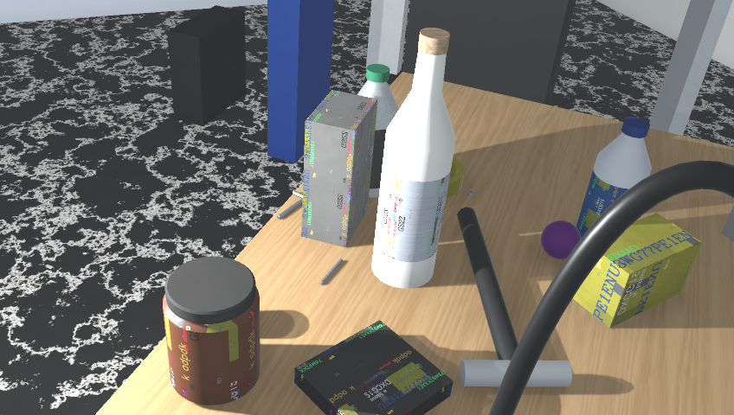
[request] What's the depth of the box at 338,166 in this frame?
[reply] 33.2 in
[request] Estimate depth: the jar at 212,329.
[reply] 24.7 in
[request] Find the depth of the spot at pixel 174,70.
[reply] 104.0 in
